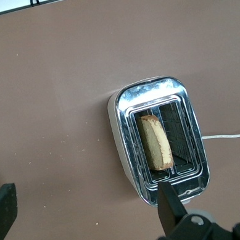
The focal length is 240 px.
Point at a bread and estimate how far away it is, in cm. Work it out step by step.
Pixel: (156, 142)
Edges: (147, 115), (163, 170)
Span in the image = sqrt((163 - 147)^2 + (170 - 115)^2) = 57 px
Actual span ≈ 10.4 cm
Distance = focal length * actual span / span in the image = 240 * 10.4 / 57 = 43.8 cm
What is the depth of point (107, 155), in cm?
63.6
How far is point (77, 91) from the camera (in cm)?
63.9
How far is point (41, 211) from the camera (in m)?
0.616
